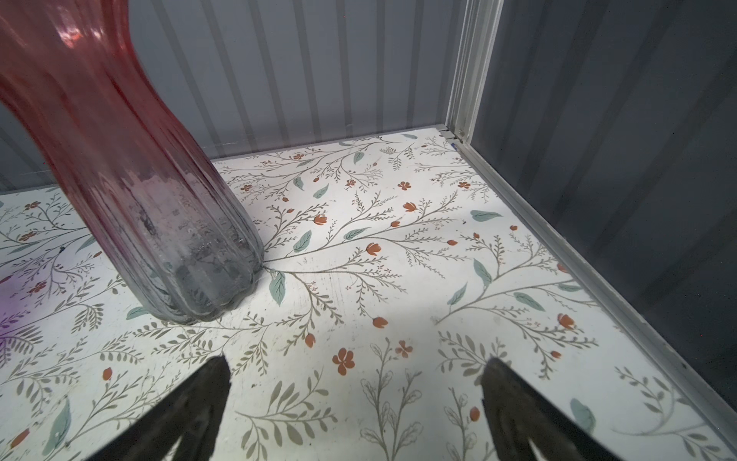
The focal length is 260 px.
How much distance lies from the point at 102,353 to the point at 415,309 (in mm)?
257

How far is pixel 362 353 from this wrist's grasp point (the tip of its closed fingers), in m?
0.109

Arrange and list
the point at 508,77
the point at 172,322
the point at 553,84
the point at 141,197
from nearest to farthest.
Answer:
the point at 141,197, the point at 172,322, the point at 553,84, the point at 508,77

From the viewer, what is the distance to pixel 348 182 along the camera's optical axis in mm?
348

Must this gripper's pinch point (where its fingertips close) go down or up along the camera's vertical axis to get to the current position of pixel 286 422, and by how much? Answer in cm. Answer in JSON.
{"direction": "down", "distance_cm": 7.0}

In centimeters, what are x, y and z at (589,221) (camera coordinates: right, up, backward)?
(25.0, 0.3, -27.5)

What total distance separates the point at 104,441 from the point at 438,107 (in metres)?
0.543

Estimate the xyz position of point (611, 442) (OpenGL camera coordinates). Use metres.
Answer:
(0.150, -0.120, -0.151)

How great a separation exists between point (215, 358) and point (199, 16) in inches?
16.12

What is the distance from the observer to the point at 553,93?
0.964ft

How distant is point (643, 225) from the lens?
227 mm

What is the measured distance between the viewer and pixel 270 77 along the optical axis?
0.391 meters

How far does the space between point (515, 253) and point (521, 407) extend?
8.26 inches

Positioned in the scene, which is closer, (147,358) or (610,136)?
(147,358)

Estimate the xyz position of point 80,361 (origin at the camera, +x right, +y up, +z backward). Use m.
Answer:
(-0.218, -0.102, -0.205)

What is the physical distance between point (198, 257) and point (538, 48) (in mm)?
413

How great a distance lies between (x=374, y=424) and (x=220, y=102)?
43.8 centimetres

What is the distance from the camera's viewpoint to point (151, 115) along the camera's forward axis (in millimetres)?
154

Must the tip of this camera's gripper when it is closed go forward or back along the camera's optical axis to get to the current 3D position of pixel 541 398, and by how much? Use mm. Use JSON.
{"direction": "back", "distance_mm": 24}

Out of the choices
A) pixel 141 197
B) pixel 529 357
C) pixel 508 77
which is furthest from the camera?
pixel 508 77

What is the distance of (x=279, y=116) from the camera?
1.409 feet

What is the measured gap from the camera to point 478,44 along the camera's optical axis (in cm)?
39.0

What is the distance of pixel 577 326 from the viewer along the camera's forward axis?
198mm

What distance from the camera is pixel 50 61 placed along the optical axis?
0.120 meters

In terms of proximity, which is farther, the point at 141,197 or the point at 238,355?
the point at 238,355

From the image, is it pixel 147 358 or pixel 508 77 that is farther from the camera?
pixel 508 77

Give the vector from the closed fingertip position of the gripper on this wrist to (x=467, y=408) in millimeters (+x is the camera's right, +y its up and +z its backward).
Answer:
(74, -61, -73)
